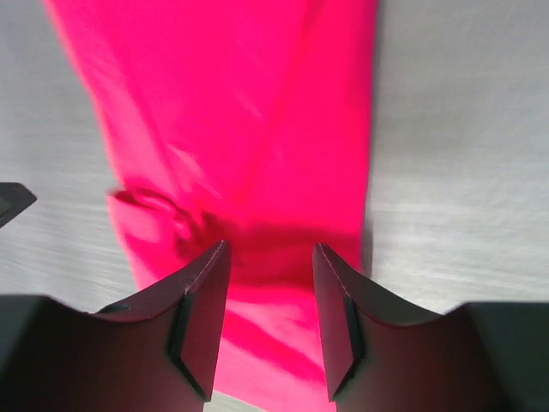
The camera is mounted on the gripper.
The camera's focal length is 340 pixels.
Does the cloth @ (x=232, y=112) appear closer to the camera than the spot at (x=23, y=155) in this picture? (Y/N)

Y.

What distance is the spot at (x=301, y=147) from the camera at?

19.8 centimetres, roughly.

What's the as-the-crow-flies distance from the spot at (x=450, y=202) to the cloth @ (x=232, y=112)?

Close to 13.7 centimetres.

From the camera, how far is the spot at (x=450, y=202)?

Looks like 18.1 centimetres.

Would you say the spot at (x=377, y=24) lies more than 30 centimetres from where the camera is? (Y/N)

N.

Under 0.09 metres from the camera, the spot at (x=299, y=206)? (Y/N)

N.

